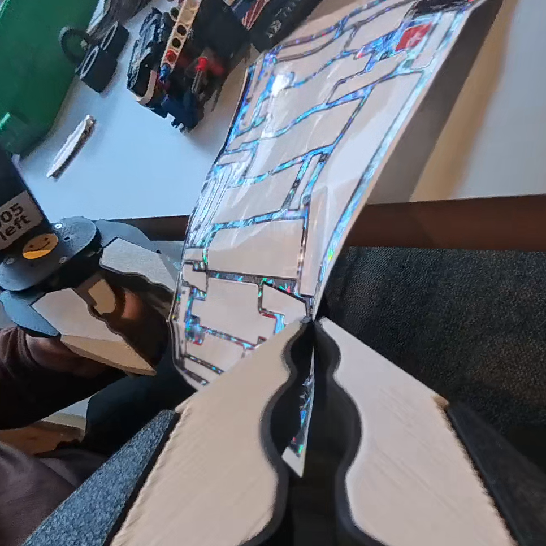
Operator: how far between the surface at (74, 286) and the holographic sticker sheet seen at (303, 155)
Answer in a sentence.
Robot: The Euclidean distance from the surface at (74, 286) to the holographic sticker sheet seen at (303, 155) measures 8.0 in.
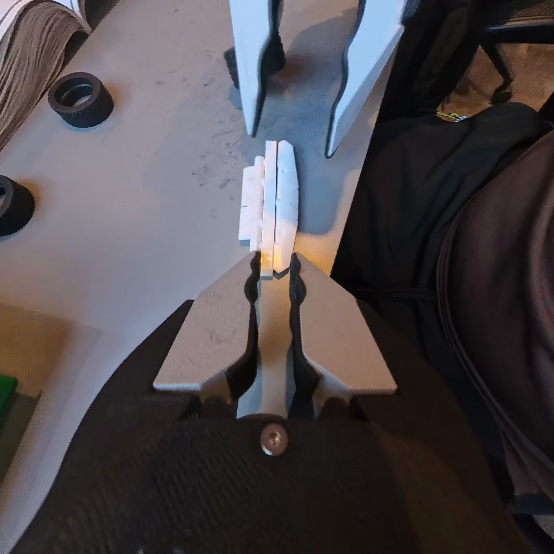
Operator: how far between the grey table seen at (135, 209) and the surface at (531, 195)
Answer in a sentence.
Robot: The Euclidean distance from the grey table seen at (135, 209) to the surface at (531, 195) measures 11.4 in.
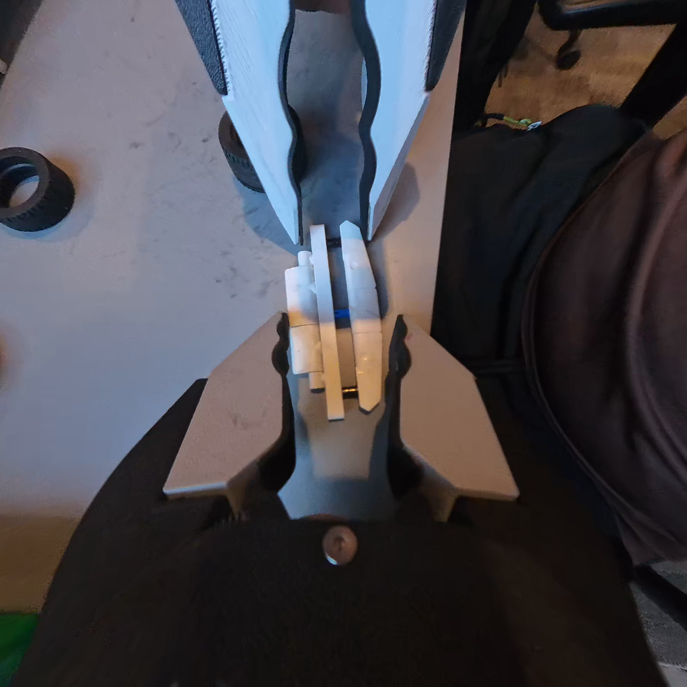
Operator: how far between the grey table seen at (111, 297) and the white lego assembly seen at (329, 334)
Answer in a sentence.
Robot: The Euclidean distance from the grey table seen at (111, 297) to the white lego assembly seen at (329, 334) measures 4.7 in.
